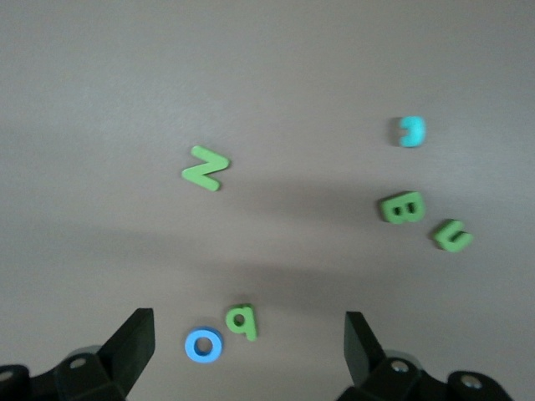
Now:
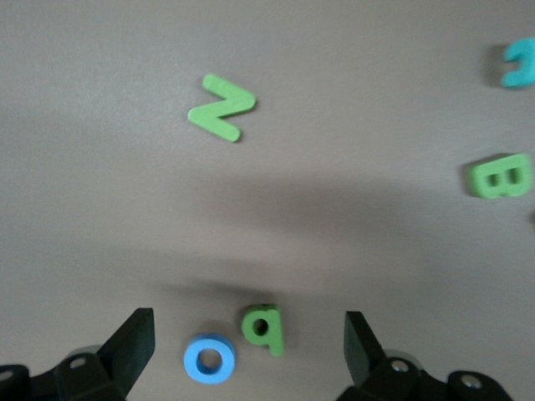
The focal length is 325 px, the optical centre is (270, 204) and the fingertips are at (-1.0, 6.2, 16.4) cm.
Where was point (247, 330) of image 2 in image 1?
[229, 322]
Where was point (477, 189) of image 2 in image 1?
[387, 217]
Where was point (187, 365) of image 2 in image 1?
[187, 350]
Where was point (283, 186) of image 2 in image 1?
[251, 219]
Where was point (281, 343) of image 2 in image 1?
[254, 331]
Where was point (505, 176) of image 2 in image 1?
[405, 208]
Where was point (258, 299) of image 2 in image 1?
[237, 300]
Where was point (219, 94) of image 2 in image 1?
[203, 159]
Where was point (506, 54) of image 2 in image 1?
[401, 124]
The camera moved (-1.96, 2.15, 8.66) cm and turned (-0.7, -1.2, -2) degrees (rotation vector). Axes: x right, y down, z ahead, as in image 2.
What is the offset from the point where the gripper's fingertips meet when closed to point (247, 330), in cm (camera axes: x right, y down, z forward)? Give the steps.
Same point in image 1: (229, 322)
Lens distortion: small
Corrected for the turn = (229, 322) rotated by (0.7, 1.2, 2) degrees = (232, 316)
Parallax in x = 232 - 247 = -15 px
Pixels from centre = 232 - 270 = -38 px
Depth = (focal length × move right - pixels from centre × move ahead) / parallax = (325 × (-1.96) - (-38) × 8.66) / (-15) = (-637 - (-329.08)) / (-15) = -307.92 / (-15) = 20.5 cm
Right of the camera = (x - centre x) × depth / focal length = (247 - 270) × 20.5 / 325 = -1.5 cm
Down from the camera = (y - centre y) × depth / focal length = (330 - 204) × 20.5 / 325 = 7.9 cm
From the fingertips = (right, down, depth) - fingertips = (-1.5, 7.9, 20.5) - (-1.0, 6.2, 16.4) = (-0.5, 1.7, 4.1) cm
Between the fingers? no
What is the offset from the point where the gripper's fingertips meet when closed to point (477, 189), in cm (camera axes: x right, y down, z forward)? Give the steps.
Same point in image 1: (387, 217)
Lens distortion: small
Corrected for the turn = (387, 217) rotated by (0.7, 1.2, 2) degrees = (394, 217)
Parallax in x = 394 - 477 = -83 px
Pixels from centre = 394 - 270 = 124 px
Depth = (focal length × move right - pixels from centre × move ahead) / parallax = (325 × (-1.96) - 124 × 8.66) / (-83) = (-637 - 1073.84) / (-83) = -1710.84 / (-83) = 20.6 cm
Right of the camera ≈ 13.3 cm
Down from the camera ≈ -1.0 cm
From the fingertips = (right, down, depth) - fingertips = (13.3, -1.0, 20.6) - (-1.0, 6.2, 16.4) = (14.3, -7.2, 4.2) cm
Between the fingers? no
